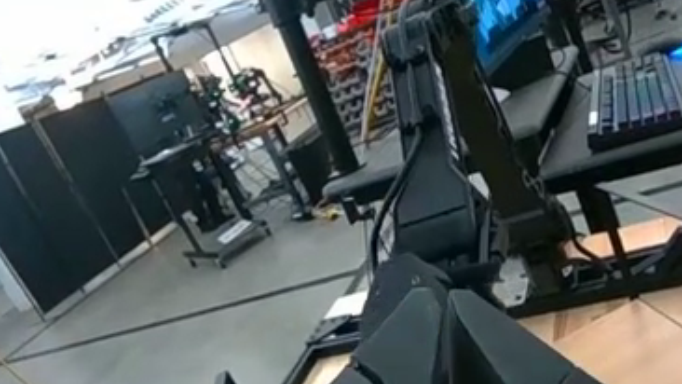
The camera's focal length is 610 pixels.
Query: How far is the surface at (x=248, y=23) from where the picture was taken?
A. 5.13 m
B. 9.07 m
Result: A
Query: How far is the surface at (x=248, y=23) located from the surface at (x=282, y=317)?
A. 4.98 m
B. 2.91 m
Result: B
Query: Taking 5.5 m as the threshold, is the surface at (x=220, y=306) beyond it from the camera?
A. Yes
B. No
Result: B
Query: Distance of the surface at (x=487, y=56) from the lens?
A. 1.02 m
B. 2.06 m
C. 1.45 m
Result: A
